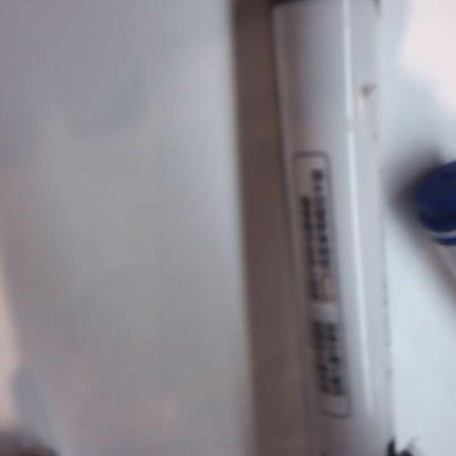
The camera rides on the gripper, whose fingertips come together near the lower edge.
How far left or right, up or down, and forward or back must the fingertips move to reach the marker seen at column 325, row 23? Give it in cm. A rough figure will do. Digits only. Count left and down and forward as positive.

-1, -7, 1

